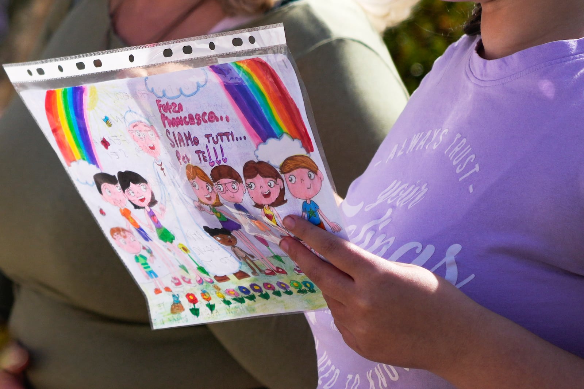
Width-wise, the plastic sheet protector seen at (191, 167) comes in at 25 cm.
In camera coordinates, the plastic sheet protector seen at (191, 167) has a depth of 65 cm.
